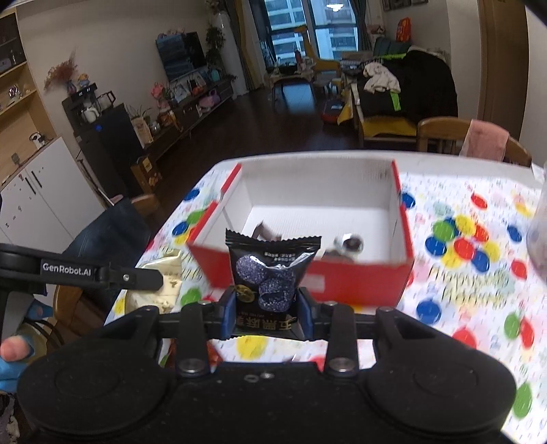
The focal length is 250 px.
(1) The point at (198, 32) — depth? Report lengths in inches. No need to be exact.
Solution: 126 in
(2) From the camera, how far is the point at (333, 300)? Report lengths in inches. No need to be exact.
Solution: 13 in
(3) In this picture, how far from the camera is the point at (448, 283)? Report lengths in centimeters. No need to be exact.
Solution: 30 cm
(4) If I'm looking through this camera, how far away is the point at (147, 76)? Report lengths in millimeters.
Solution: 2478 mm
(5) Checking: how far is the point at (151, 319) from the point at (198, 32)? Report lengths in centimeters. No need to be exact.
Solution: 475 cm
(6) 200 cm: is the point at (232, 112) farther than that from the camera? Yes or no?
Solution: yes
